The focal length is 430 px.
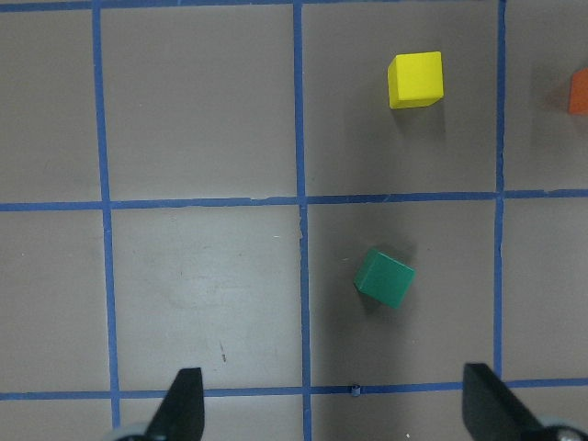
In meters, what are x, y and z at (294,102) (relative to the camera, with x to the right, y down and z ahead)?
(-0.002, -0.146, 0.518)

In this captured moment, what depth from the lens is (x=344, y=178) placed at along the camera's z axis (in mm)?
523

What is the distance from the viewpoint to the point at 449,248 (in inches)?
20.80

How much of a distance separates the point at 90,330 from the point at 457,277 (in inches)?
18.31

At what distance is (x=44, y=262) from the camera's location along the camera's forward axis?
53.0 centimetres

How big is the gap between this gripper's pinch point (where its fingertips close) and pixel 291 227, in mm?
371

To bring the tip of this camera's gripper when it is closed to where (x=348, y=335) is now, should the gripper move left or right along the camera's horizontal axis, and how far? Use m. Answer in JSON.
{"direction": "right", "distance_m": 0.053}

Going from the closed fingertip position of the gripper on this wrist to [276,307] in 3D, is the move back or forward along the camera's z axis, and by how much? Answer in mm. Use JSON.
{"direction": "forward", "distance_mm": 374}

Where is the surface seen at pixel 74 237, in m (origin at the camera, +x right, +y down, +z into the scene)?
(-0.275, 0.019, 0.528)

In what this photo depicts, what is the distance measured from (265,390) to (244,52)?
0.419 m

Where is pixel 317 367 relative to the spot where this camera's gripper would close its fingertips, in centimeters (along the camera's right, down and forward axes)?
(1.4, 12.6, 37.8)

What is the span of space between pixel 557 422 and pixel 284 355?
0.359m

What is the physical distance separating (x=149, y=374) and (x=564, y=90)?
0.623m

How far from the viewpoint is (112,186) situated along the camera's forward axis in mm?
524

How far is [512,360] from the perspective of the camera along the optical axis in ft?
1.762

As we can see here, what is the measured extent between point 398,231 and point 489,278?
12.8 cm

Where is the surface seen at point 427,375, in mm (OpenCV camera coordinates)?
(166, 194, 539)

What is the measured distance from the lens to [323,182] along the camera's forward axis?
524 millimetres

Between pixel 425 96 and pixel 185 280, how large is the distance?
358 millimetres

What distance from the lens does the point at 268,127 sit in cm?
52.0

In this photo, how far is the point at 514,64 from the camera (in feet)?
1.689

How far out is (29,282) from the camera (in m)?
0.531
